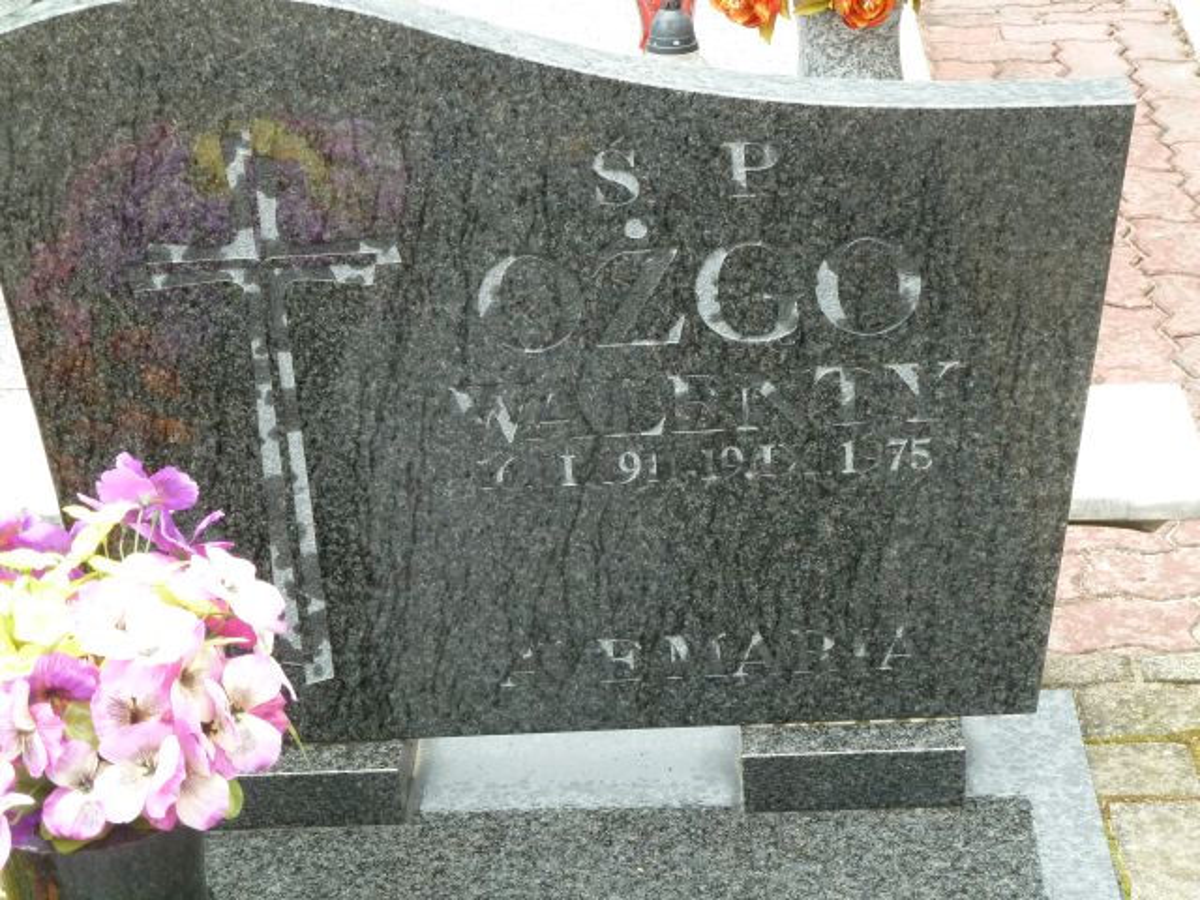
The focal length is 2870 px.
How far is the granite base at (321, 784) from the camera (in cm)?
271.1
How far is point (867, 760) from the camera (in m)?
2.655
